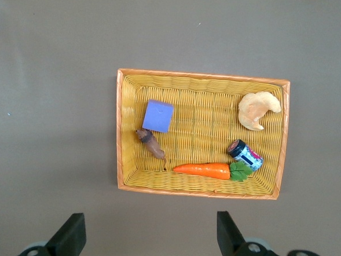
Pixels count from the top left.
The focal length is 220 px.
Forward gap along the gripper's axis between gripper tips and the yellow tray at 128,127?
a) 23.9 cm b) 38.4 cm c) 9.2 cm d) 14.8 cm
b
Measure how far the yellow tray at 128,127 sits above or below the gripper's centerline in the wrist view.
a) 3.0 cm down b) 3.0 cm up
b
Does the yellow tray at 128,127 lie on the left-hand or right-hand side of the gripper?
a) left b) right
a
